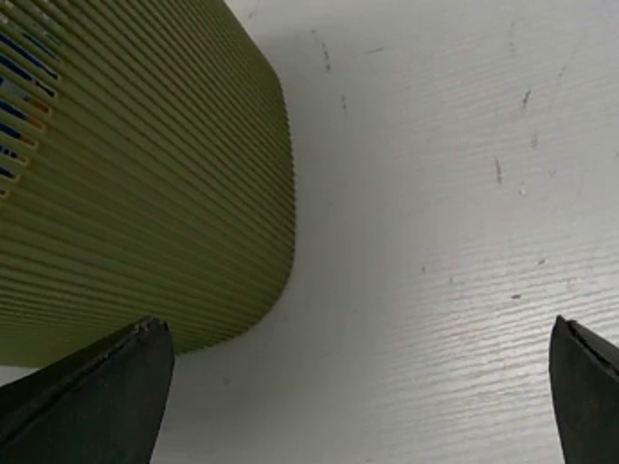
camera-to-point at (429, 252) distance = 0.37 m
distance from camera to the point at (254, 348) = 0.40 m
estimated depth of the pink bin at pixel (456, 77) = can't see any pink bin
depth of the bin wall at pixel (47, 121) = 0.23 m
